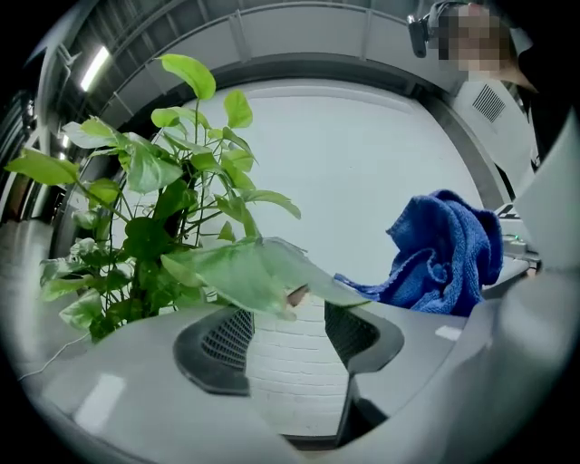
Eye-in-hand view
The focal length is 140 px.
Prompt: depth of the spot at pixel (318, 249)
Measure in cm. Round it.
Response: 57 centimetres

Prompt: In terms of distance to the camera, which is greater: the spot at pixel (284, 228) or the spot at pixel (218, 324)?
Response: the spot at pixel (284, 228)

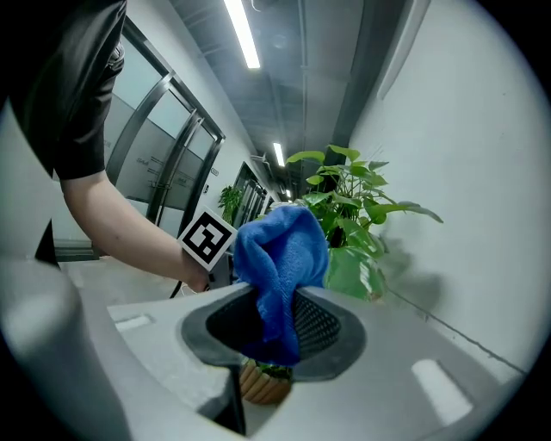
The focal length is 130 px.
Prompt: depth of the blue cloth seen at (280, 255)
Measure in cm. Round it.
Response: 10 centimetres

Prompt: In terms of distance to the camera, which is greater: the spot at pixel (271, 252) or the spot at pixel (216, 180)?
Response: the spot at pixel (216, 180)

